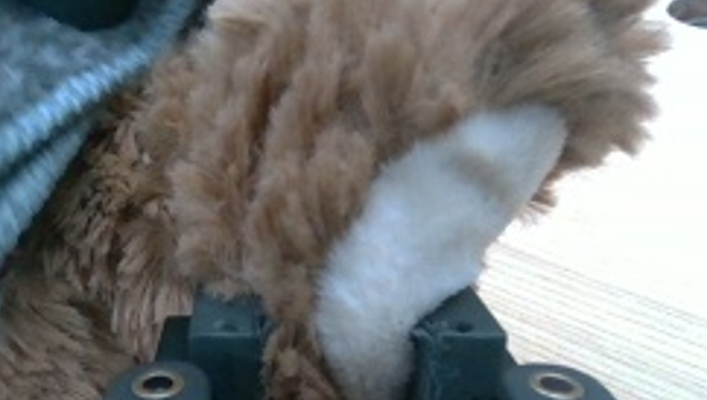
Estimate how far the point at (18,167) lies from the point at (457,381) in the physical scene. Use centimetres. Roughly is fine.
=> about 7 centimetres
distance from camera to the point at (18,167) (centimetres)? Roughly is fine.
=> about 10 centimetres
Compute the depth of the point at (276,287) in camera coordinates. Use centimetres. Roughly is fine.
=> about 8 centimetres
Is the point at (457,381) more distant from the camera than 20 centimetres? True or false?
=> false
